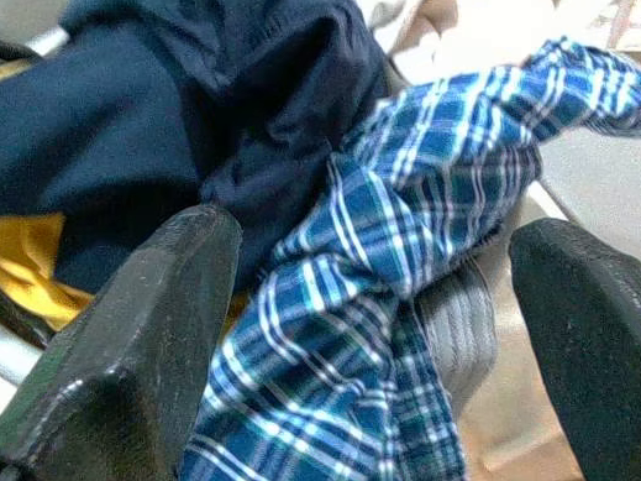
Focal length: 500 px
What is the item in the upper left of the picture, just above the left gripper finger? Dark navy fabric
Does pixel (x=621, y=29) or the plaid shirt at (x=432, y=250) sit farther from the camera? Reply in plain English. When pixel (x=621, y=29) and the plaid shirt at (x=432, y=250) are compared by camera distance, the farther is pixel (x=621, y=29).
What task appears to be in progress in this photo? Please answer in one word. Grasping
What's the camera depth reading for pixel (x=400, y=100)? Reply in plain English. Looking through the camera, pixel (x=400, y=100) is about 0.182 meters away.
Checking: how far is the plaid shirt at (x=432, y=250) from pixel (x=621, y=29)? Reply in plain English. The estimated distance from pixel (x=621, y=29) to the plaid shirt at (x=432, y=250) is 0.750 meters.
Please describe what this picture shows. Two dark gripper fingers are positioned on either side of a crumpled blue, green and white plaid cloth, with dark navy and yellow fabric to the left and a pale surface behind.
